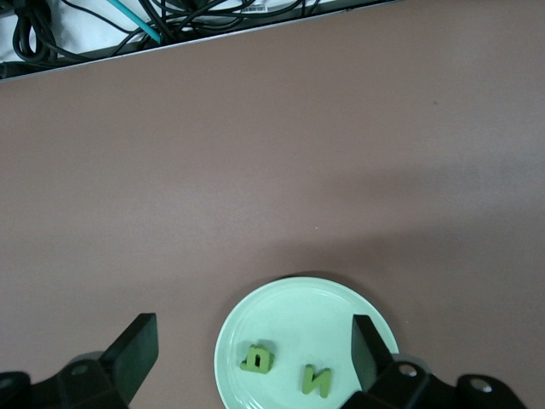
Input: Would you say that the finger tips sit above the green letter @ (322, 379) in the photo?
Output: Yes.
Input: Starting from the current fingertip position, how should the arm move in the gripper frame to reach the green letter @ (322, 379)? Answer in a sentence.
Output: To touch the green letter @ (322, 379), the robot must shift its gripper 0.062 meters right, 0.145 meters down and 0.188 meters forward.
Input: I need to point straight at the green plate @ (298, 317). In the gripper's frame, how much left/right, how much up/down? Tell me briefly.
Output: The gripper should go 0.036 meters right and 0.079 meters down.
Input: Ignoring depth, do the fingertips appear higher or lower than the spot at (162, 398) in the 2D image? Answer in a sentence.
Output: The fingertips are higher in the 2D image.
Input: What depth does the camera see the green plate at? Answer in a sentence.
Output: The range from the camera to the green plate is 0.373 meters.
